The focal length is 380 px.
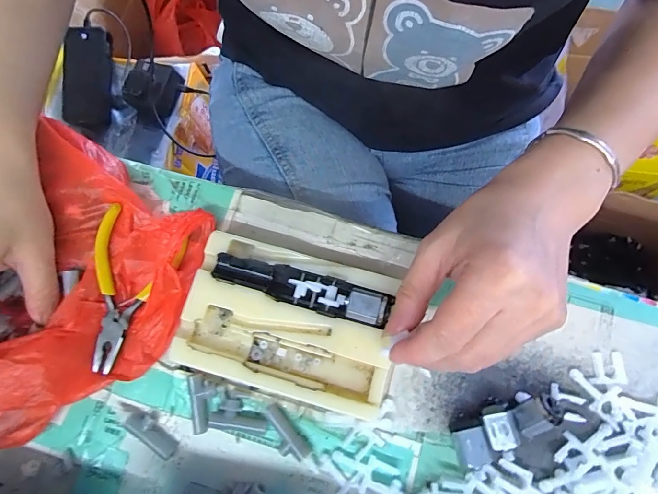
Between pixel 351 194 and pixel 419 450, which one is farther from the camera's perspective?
pixel 351 194

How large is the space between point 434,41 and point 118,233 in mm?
241

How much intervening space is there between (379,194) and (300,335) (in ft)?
0.551

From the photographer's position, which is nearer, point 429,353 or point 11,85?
point 429,353

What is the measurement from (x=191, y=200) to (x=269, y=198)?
60 millimetres

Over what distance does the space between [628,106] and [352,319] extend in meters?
0.204

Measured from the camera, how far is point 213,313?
25.1 cm

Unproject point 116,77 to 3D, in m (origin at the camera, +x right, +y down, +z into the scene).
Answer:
(-0.365, -0.291, 0.646)

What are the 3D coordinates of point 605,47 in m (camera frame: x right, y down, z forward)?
(0.184, -0.133, 0.250)

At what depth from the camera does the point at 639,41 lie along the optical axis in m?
0.228

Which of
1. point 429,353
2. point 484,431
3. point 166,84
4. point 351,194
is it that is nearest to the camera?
point 429,353

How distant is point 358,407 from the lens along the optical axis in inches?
9.18

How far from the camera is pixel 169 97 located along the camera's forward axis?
23.90 inches

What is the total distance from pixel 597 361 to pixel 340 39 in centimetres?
26.3

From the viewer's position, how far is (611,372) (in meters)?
0.244

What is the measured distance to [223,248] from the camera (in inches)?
10.03

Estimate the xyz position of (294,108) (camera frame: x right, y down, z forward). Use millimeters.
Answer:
(-31, -123, 336)

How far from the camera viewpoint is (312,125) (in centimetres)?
33.2

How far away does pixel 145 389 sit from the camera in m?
0.257

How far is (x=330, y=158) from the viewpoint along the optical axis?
33.0cm

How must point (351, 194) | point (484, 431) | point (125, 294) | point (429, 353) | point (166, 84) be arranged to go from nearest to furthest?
point (429, 353), point (484, 431), point (125, 294), point (351, 194), point (166, 84)

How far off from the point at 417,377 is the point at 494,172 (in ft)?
0.748
